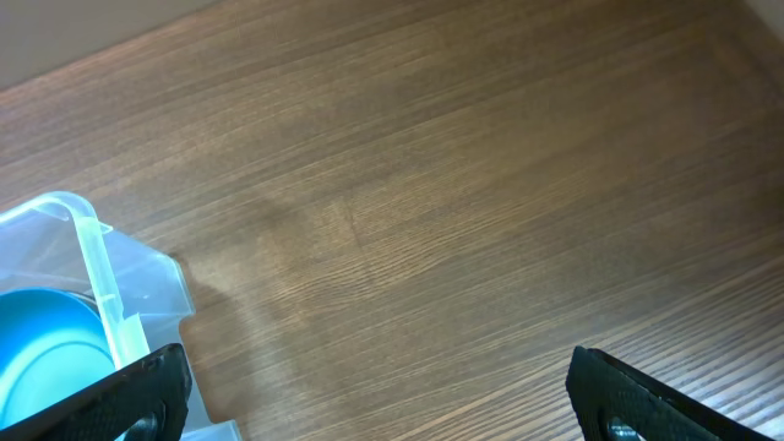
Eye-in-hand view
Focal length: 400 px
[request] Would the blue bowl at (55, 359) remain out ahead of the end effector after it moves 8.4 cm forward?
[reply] yep
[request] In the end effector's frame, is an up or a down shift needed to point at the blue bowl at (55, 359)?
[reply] down
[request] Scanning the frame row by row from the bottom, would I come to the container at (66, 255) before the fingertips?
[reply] nope
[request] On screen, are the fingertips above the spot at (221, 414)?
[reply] yep
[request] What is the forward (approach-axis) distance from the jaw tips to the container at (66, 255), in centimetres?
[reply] 19.8 cm
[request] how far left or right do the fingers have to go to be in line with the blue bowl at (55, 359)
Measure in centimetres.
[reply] left: 28.7 cm
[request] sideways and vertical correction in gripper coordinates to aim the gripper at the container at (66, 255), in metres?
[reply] left: 0.257 m and down: 0.085 m
